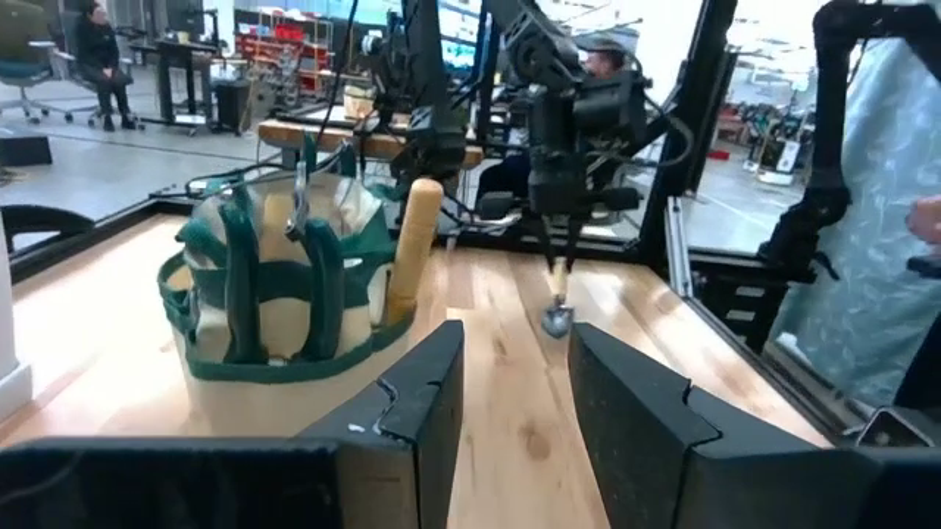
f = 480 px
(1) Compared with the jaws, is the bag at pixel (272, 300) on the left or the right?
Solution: left
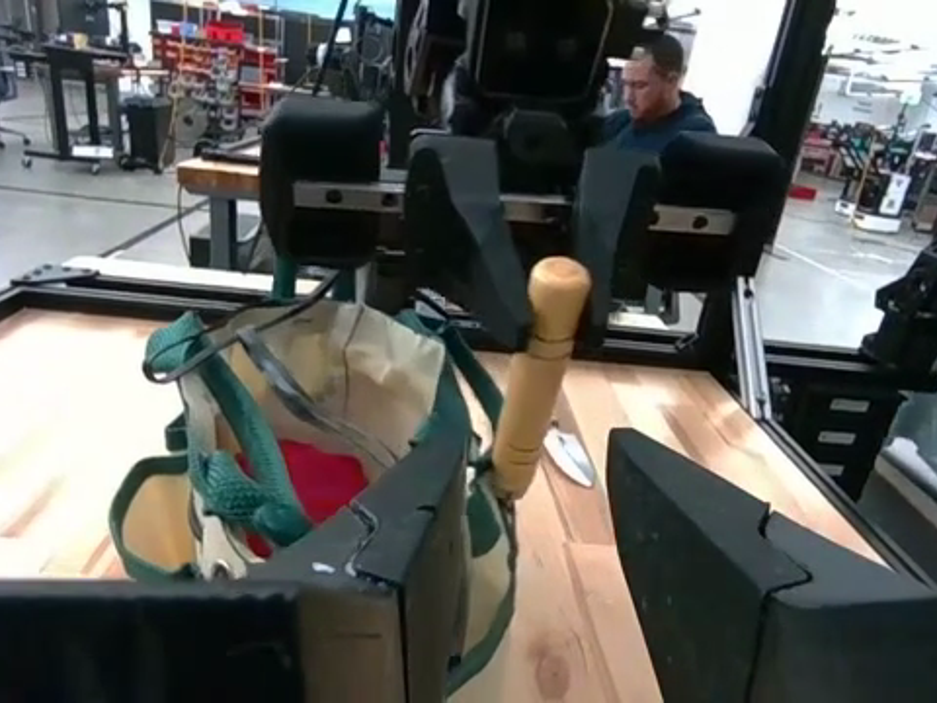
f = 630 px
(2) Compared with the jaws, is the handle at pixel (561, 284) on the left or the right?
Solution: right
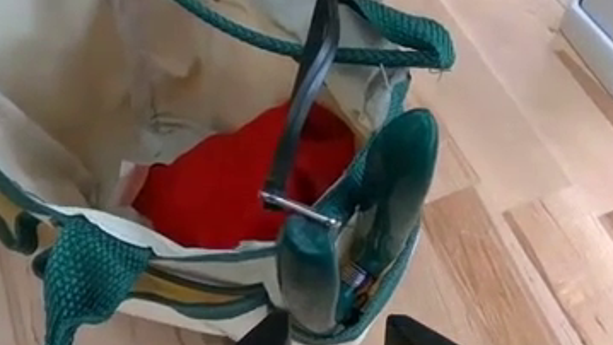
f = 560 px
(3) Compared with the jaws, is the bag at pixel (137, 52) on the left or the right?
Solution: left
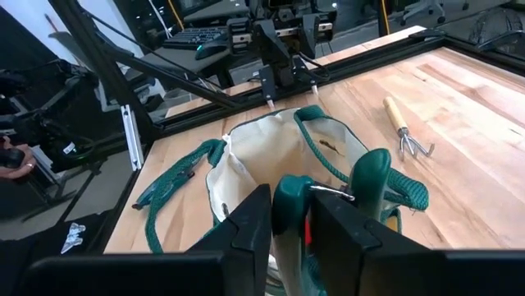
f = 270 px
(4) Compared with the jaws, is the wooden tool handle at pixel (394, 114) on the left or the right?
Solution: right
